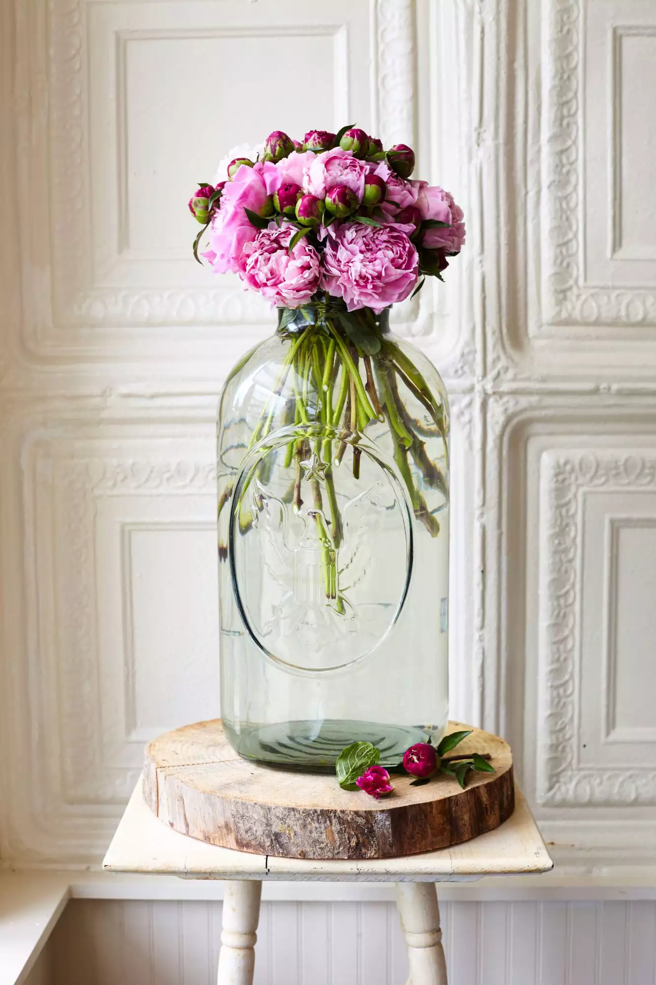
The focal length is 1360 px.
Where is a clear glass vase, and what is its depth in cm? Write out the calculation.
Position in the image: (332, 542)
Edge pixels: (332, 767), (336, 302)
Size in the image = √((336 − 332)² + (767 − 302)²) = 465 px
Physical size ≈ 50.9 cm
Depth = focal length × physical size ÷ size in the image = 1360 × 50.9 ÷ 465 = 148.9 cm
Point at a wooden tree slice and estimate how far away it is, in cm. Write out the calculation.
Position in the image: (318, 802)
Edge pixels: (144, 790), (510, 813)
Size in the image = √((510 − 144)² + (813 − 790)²) = 367 px
Physical size ≈ 38.1 cm
Depth = focal length × physical size ÷ size in the image = 1360 × 38.1 ÷ 367 = 141.2 cm
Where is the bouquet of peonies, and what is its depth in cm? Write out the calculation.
Position in the image: (335, 312)
Edge pixels: (315, 131), (343, 611)
Size in the image = √((343 − 315)² + (611 − 131)²) = 481 px
Physical size ≈ 51.3 cm
Depth = focal length × physical size ÷ size in the image = 1360 × 51.3 ÷ 481 = 145.0 cm
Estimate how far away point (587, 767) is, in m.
1.954
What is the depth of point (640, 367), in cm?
190.5
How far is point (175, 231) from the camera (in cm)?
193.2
